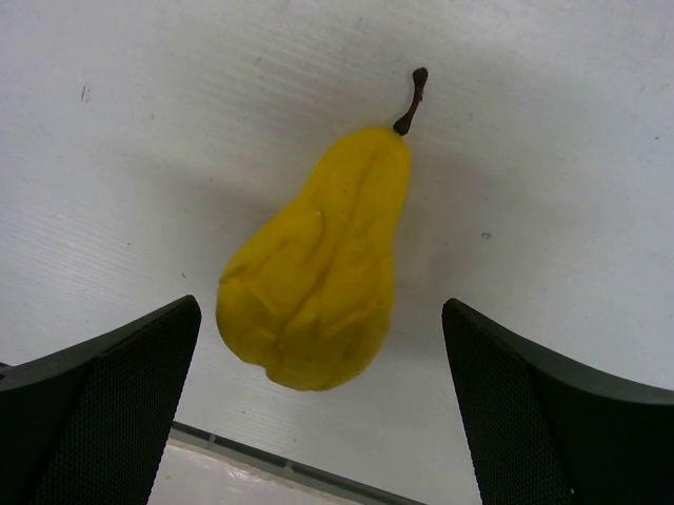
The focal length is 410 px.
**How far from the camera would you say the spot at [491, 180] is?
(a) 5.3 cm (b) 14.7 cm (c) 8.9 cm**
b

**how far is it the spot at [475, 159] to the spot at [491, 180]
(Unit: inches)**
0.4 in

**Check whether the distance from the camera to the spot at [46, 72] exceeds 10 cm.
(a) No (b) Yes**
b

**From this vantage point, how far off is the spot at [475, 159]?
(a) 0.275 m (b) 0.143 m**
b

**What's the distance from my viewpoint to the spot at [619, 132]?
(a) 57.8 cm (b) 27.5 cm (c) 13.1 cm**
c

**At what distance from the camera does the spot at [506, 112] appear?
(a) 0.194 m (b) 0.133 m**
b

